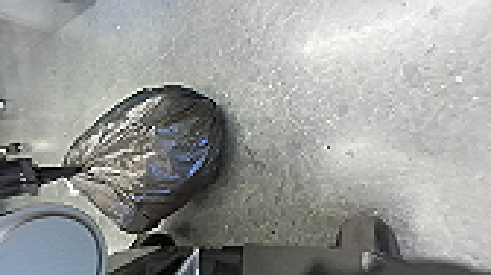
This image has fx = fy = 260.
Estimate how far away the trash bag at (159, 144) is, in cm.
53.5
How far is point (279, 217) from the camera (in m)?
0.592
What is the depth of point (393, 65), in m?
0.466
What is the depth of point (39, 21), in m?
1.274
